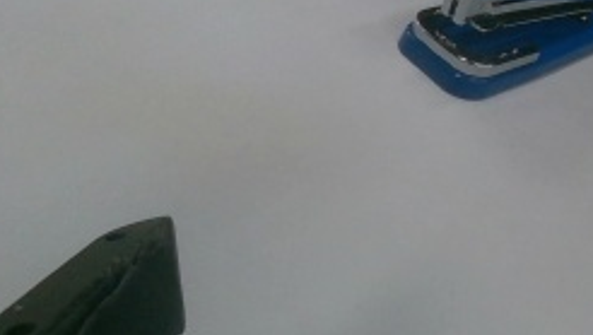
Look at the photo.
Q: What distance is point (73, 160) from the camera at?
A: 20 centimetres, roughly.
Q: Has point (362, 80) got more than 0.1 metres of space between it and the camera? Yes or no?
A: Yes
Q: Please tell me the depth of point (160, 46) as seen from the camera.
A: Estimated at 25 centimetres.
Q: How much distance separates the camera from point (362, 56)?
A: Its depth is about 26 centimetres.
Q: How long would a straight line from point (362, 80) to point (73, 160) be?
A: 13 centimetres
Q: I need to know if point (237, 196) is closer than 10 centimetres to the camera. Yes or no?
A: No
